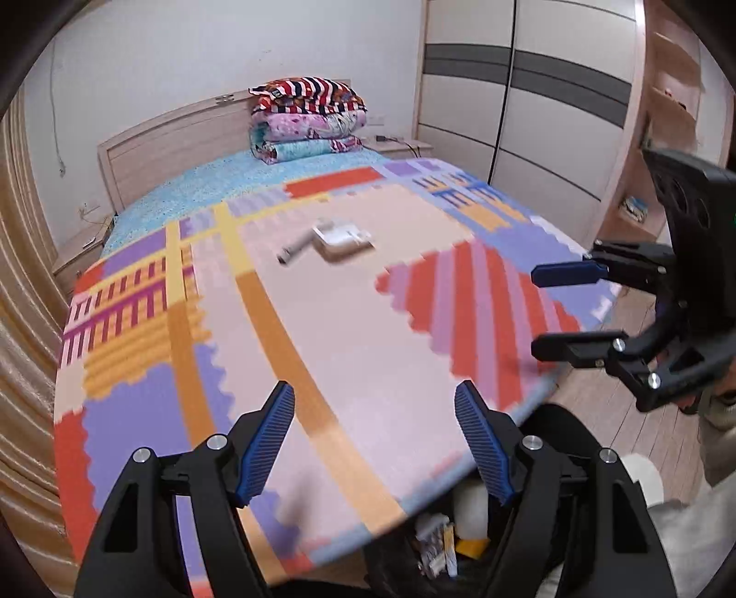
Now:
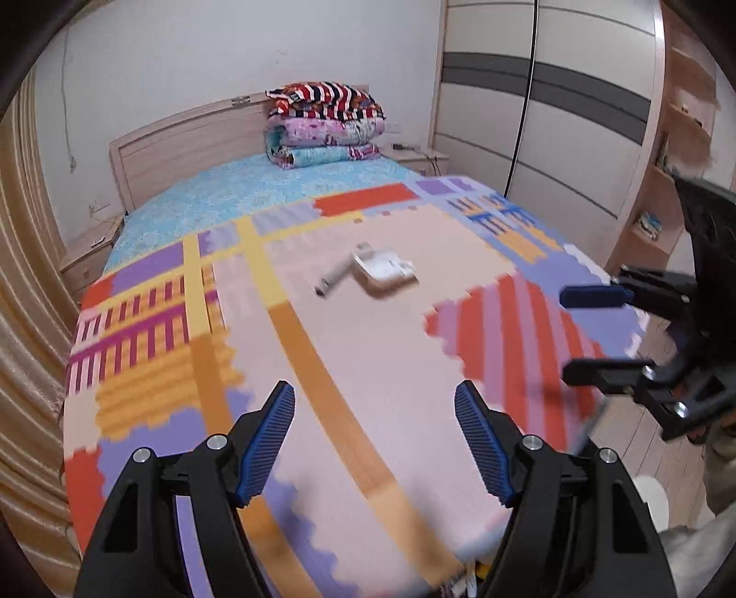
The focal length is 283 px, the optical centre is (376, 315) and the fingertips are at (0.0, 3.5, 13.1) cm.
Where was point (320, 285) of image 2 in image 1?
[282, 254]
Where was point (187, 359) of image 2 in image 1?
[164, 324]
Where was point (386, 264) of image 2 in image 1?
[344, 234]
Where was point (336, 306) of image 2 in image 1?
[297, 272]
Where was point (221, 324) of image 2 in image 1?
[194, 292]
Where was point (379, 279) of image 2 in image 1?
[333, 245]
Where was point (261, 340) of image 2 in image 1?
[228, 303]
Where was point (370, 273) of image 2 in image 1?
[326, 241]
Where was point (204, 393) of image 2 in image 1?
[176, 350]
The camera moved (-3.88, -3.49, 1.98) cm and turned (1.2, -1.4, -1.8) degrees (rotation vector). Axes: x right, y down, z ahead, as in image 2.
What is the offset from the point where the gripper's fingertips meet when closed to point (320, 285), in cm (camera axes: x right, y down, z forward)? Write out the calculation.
Same point in image 1: (282, 254)
Lens distortion: too large to triangulate
Depth by eye ~ 28.7 cm
Right of the camera = (x - centre x) * depth / focal length = (320 - 376) * 28.7 / 283 = -5.7 cm
Down from the camera = (y - centre y) * depth / focal length = (285 - 315) * 28.7 / 283 = -3.0 cm
Offset = (right, down, depth) - fingertips = (-5.7, -3.0, 28.7) - (0.0, 3.5, 13.1) = (-5.7, -6.5, 15.6) cm
Between the fingers? no
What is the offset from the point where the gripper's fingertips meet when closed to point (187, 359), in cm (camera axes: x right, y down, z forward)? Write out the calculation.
Same point in image 1: (164, 324)
Lens distortion: too large to triangulate
Depth by eye ~ 22.2 cm
Right of the camera ~ -17.9 cm
Down from the camera ~ 4.2 cm
Offset = (right, down, depth) - fingertips = (-17.9, 4.2, 22.2) - (0.0, 3.5, 13.1) = (-17.9, 0.7, 9.1) cm
Between the fingers? no
